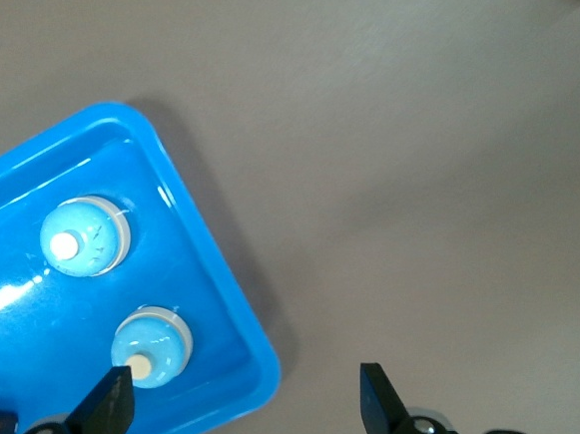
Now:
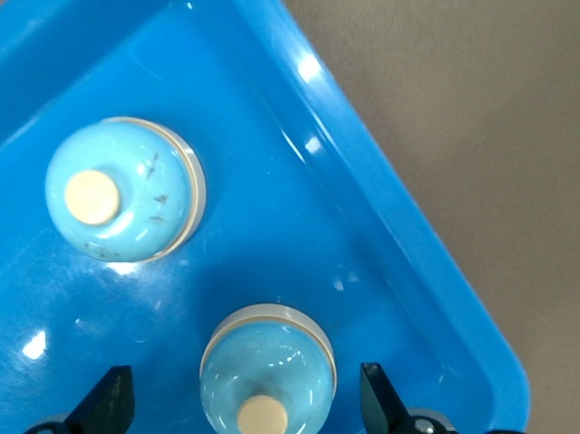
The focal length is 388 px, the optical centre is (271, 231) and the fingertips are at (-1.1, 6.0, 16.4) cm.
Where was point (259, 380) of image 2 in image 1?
[142, 347]
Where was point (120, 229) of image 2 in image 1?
[76, 262]
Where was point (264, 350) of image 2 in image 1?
[150, 333]
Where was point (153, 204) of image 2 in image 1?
[95, 251]
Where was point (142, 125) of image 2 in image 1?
[96, 203]
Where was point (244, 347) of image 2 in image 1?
[138, 330]
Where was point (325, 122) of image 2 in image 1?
[184, 217]
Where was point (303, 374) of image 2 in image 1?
[166, 348]
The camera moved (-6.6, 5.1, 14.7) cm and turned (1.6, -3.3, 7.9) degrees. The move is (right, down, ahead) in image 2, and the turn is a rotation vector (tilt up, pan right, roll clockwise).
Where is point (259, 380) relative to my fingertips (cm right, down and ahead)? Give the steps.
Match in image 1: (142, 347)
Lens distortion: small
Without the rotation = (142, 347) rotated by (-1.6, 3.3, -7.9) degrees = (183, 372)
Disparity in x = 183 - 259 = -76 px
Pixels from centre = 183 - 271 = -88 px
Depth = (focal length · move right - pixels from centre · move ahead) / disparity = (388 · (-6.6) - (-88) · 14.7) / (-76) = (-2560.8 - (-1293.6)) / (-76) = -1267.2 / (-76) = 16.7 cm
Right of the camera = (x - centre x) · depth / focal length = (259 - 271) · 16.7 / 388 = -0.5 cm
Down from the camera = (y - centre y) · depth / focal length = (380 - 231) · 16.7 / 388 = 6.4 cm
From the fingertips = (right, down, depth) - fingertips = (-0.5, 6.4, 16.7) - (-1.1, 6.0, 16.4) = (0.6, 0.4, 0.3) cm
Would closing now pinch that exact spot? yes
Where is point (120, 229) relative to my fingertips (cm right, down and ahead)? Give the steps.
Match in image 1: (76, 262)
Lens distortion: small
Without the rotation = (76, 262) rotated by (-1.6, 3.3, -7.9) degrees = (109, 296)
Disparity in y = 296 - 229 = 67 px
Pixels from centre = 296 - 231 = 65 px
Depth = (focal length · move down - pixels from centre · move ahead) / disparity = (388 · 5.1 - 65 · 14.7) / 67 = (1978.8 - 955.5) / 67 = 1023.3 / 67 = 15.3 cm
Right of the camera = (x - centre x) · depth / focal length = (120 - 271) · 15.3 / 388 = -6.0 cm
Down from the camera = (y - centre y) · depth / focal length = (229 - 231) · 15.3 / 388 = -0.1 cm
From the fingertips = (right, down, depth) - fingertips = (-6.0, -0.1, 15.3) - (-1.1, 6.0, 16.4) = (-4.9, -6.1, -1.1) cm
Would closing now pinch that exact spot? no
